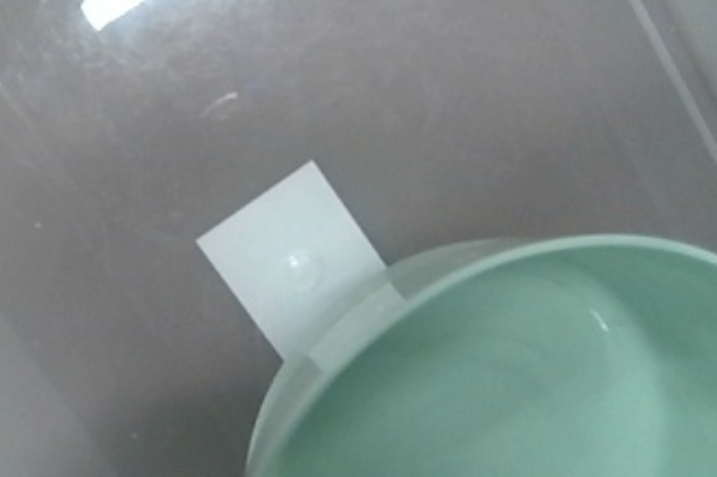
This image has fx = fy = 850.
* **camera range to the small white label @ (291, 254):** 20.9 cm.
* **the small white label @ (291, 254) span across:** 3.5 cm.
